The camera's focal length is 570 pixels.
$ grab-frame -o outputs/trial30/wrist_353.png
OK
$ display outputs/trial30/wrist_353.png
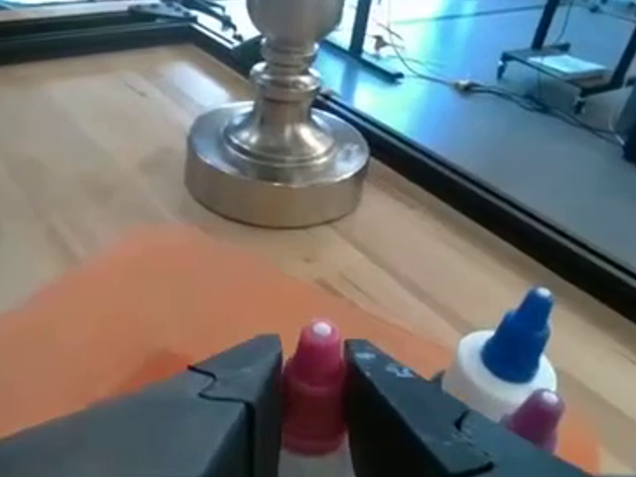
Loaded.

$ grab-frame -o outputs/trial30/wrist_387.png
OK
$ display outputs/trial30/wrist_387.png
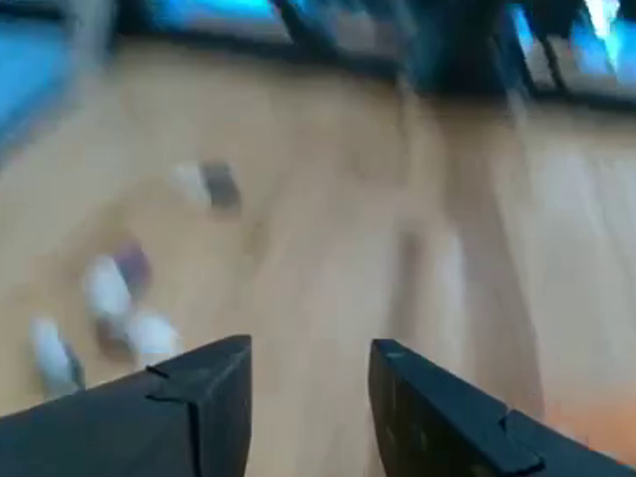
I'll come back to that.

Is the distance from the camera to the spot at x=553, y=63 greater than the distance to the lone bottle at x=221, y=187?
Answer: yes
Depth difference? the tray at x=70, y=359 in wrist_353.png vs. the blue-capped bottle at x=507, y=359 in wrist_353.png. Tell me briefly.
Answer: Around 99mm deeper.
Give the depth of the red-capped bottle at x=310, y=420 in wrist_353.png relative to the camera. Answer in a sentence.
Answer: That's 96mm.
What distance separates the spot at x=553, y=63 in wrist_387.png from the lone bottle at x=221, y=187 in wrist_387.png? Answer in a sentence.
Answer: It comes to 399mm.
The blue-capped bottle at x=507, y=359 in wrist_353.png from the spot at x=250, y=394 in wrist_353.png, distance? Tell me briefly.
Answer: Close to 93mm.
